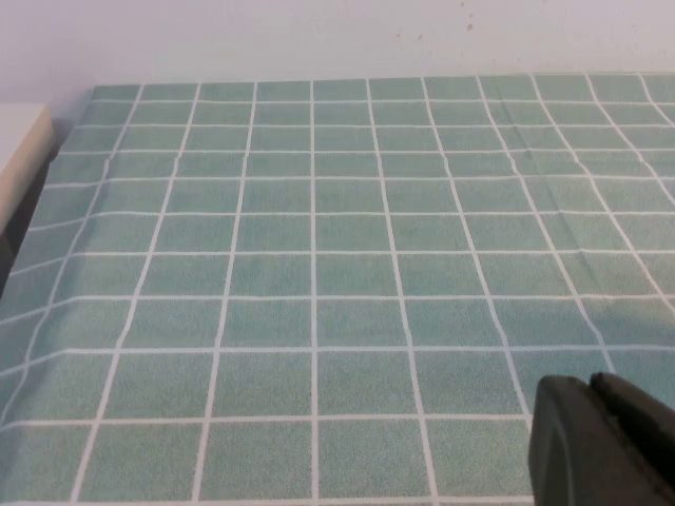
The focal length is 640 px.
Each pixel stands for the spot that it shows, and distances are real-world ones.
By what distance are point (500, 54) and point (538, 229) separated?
10.11 inches

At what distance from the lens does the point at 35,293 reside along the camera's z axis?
385 millimetres

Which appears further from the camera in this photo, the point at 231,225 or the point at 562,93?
the point at 562,93

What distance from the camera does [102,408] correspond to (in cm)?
31.6

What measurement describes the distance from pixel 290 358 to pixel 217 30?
0.369 metres

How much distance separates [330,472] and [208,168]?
28.4cm

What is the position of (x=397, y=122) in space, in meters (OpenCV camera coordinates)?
(0.050, -0.120, 0.562)

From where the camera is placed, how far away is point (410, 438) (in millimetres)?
307

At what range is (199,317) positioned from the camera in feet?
1.206

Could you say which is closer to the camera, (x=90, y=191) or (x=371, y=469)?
(x=371, y=469)

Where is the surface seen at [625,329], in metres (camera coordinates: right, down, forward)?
(0.164, 0.040, 0.371)

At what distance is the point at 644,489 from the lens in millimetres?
78

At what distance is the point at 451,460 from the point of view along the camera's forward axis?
0.979 feet

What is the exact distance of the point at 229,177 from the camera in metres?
0.490

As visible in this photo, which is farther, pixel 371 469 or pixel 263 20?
pixel 263 20

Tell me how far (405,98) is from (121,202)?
0.917 ft

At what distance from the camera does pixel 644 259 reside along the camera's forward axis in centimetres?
42.2

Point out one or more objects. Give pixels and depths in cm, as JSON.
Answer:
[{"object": "pale ledge", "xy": [20, 158], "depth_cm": 52.5}]
